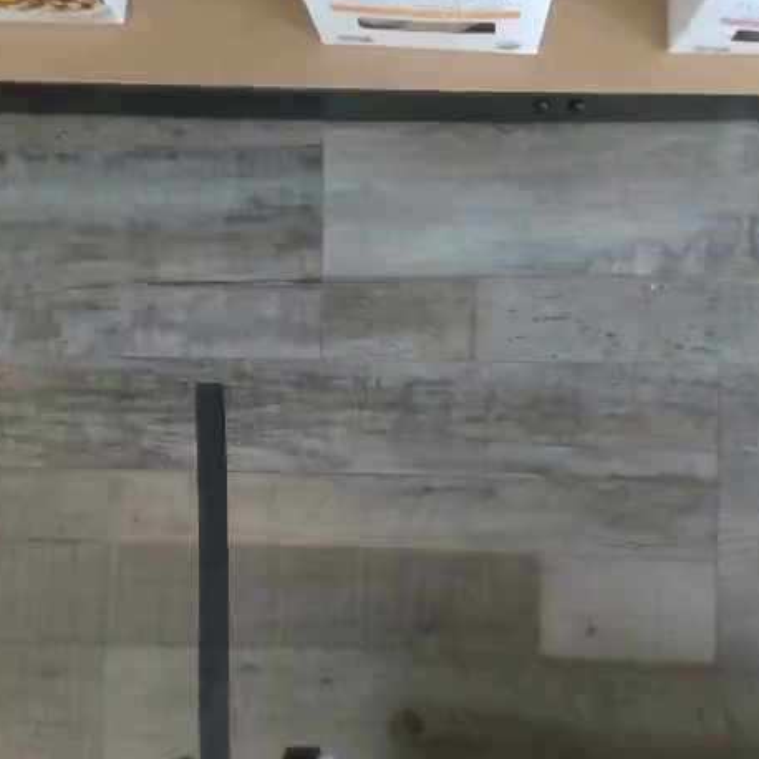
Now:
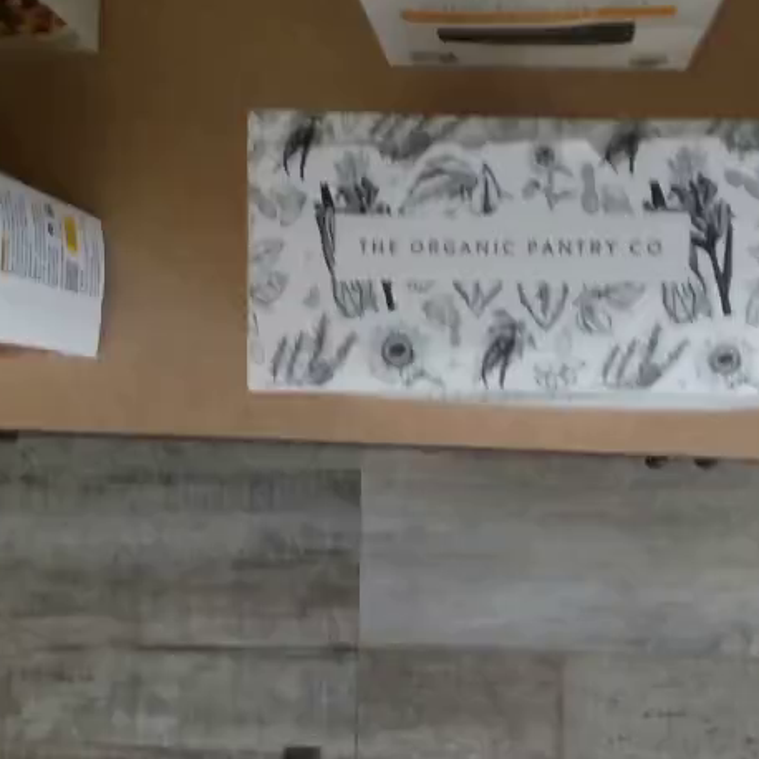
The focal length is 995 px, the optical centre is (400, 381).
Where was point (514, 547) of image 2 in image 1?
[440, 200]
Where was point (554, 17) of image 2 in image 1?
out of view
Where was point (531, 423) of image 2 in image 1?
[448, 67]
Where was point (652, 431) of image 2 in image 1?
[535, 71]
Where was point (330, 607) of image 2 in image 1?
[300, 249]
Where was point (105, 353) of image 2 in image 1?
[131, 22]
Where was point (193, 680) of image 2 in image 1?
[195, 307]
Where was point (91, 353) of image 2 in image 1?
[121, 20]
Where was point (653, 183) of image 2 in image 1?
out of view
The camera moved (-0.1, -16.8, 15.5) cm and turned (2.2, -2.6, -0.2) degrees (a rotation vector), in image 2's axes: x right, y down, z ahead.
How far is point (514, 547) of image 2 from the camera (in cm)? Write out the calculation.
In image 1: (440, 200)
Lens distortion: small
Without the rotation = (440, 200) rotated by (-2.2, 2.6, 0.2) degrees = (486, 239)
Disparity in y = 239 − 547 = -308 px
Pixels from centre = 239 − 381 = -142 px
Depth = (focal length × move down − pixels from centre × move ahead) ÷ disparity = (995 × (-16.8) − (-142) × 15.5) ÷ (-308) = (-16716 − (-2201)) ÷ (-308) = -14515 ÷ (-308) = 47.1 cm
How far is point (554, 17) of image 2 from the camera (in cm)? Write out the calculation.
In image 1: out of view, so can't triangulate
Estimated depth ≈ 34.6 cm
